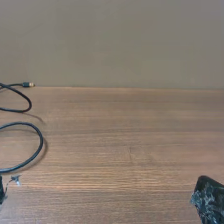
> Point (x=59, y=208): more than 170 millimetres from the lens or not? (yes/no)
yes
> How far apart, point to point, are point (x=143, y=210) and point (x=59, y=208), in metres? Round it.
Approximately 0.11 metres.
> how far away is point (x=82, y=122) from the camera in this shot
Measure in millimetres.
Estimated at 448 millimetres.
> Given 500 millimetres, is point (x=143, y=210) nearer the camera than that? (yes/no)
yes
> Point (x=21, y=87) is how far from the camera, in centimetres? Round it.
I'd estimate 59 centimetres.
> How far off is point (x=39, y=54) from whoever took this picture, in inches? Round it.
About 22 inches from the camera.
